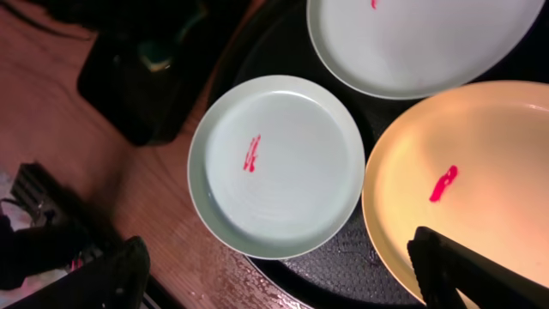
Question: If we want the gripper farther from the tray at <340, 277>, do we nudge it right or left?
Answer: Left.

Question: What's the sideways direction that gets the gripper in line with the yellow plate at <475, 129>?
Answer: Right.

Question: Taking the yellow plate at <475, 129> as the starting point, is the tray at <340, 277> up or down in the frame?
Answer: Down.

